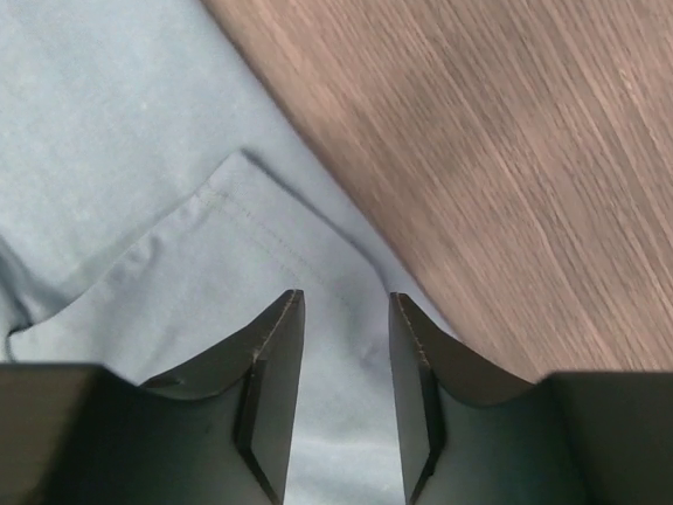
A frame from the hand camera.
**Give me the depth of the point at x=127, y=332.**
0.19 m

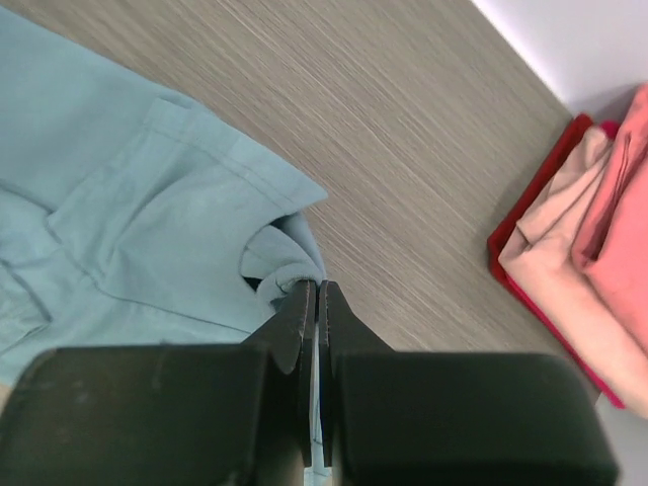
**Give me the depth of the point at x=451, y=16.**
0.42 m

